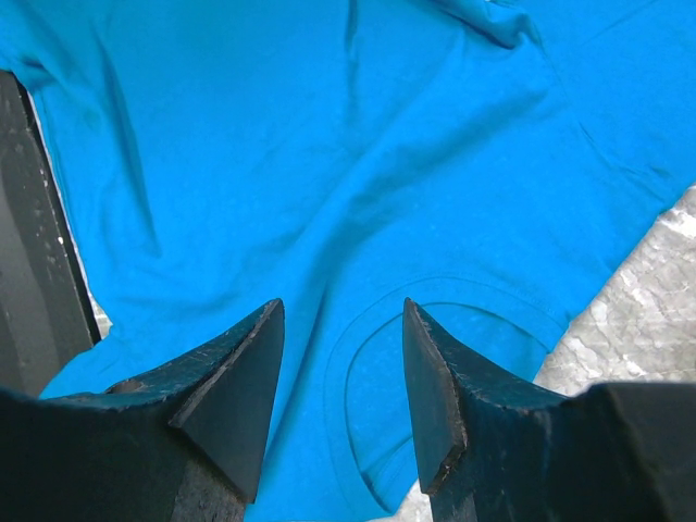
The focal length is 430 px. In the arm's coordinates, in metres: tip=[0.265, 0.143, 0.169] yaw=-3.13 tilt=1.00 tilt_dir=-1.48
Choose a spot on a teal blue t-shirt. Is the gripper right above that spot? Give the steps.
Teal blue t-shirt: at (342, 158)
Going straight down, the gripper lands at: (381, 311)
Gap right in the image ≈ -0.029 m
Gap up in the image ≈ 0.113 m
Image right, in the arm's axes = (cos(yaw), sin(yaw)) = (cos(-3.13), sin(-3.13)) = (-1.000, -0.012)
Image up, in the arm's axes = (-sin(yaw), cos(yaw)) = (0.012, -1.000)
Move = gap right * image right + gap up * image up = -0.029 * (-1.000, -0.012) + 0.113 * (0.012, -1.000) = (0.030, -0.113) m
Target = tip + move = (0.265, 0.143) + (0.030, -0.113) = (0.295, 0.030) m
Distance to move = sqrt(0.030^2 + (-0.113)^2) = 0.117 m
Lined up (within 0.02 m)? 0.117 >= 0.02, so no
